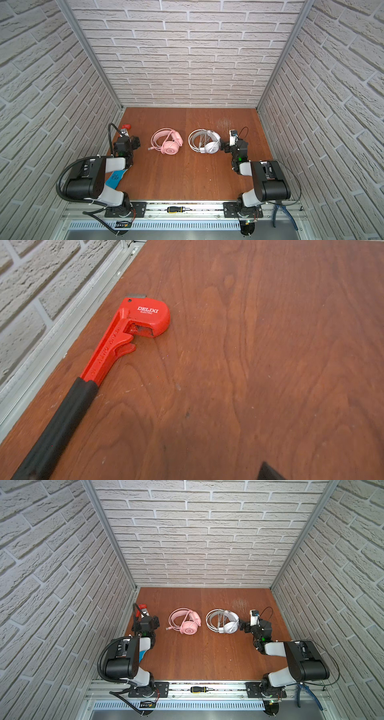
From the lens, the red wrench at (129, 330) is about 229 millimeters away.
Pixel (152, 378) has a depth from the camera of 210 millimeters.
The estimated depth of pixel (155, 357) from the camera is 223 millimeters.
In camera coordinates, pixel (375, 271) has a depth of 303 millimeters.
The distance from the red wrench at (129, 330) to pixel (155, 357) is 41 millimeters.
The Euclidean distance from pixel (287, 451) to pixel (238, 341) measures 102 millimeters.
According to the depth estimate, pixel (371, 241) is 341 millimeters from the camera.
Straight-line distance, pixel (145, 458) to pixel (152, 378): 67 millimeters.
